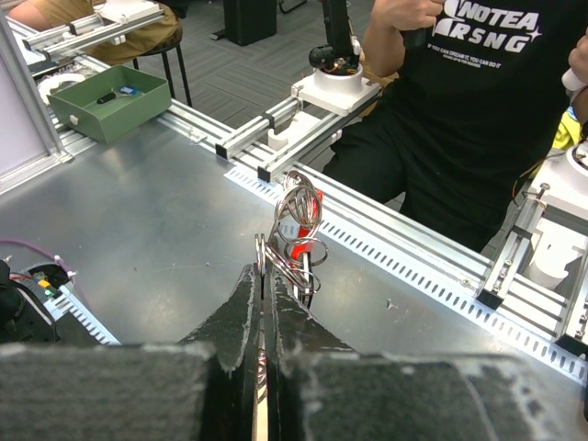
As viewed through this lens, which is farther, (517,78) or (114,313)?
(517,78)

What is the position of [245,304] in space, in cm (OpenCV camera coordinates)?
(-1.2, 2.1, 9.9)

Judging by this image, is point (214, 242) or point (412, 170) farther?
point (412, 170)

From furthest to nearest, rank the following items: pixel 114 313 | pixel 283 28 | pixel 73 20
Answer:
1. pixel 283 28
2. pixel 73 20
3. pixel 114 313

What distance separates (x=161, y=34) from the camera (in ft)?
4.696

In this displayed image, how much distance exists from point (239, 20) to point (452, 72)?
2.548m

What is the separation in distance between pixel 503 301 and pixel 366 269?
0.201 metres

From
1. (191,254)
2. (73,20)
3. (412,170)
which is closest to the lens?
(191,254)

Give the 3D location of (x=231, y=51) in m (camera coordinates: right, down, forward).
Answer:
(-0.478, -1.269, 2.955)

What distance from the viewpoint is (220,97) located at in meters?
2.470

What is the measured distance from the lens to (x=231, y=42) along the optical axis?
3063 millimetres

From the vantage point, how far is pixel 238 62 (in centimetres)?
284.2

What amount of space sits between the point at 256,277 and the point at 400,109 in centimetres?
88.1

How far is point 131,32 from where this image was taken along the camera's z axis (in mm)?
1289

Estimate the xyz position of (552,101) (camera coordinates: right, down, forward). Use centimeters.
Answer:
(50.1, -23.1, 80.0)

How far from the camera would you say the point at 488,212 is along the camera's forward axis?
0.916 m

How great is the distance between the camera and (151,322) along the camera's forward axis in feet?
1.769

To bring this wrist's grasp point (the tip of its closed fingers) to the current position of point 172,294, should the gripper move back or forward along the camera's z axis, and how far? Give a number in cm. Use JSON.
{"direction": "forward", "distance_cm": 42.2}

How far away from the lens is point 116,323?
53.3cm

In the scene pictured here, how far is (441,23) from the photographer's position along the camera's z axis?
0.759 metres

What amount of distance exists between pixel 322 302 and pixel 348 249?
11.3 centimetres

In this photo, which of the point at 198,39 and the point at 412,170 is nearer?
the point at 412,170

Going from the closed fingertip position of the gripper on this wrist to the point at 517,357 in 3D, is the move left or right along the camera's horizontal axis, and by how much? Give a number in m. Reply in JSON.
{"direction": "right", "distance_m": 0.304}

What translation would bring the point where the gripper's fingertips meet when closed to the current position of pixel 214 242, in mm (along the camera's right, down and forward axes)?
(-119, 16, 495)

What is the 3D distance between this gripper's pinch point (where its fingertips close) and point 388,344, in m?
0.437

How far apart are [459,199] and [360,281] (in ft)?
1.363

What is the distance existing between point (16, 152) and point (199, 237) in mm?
424
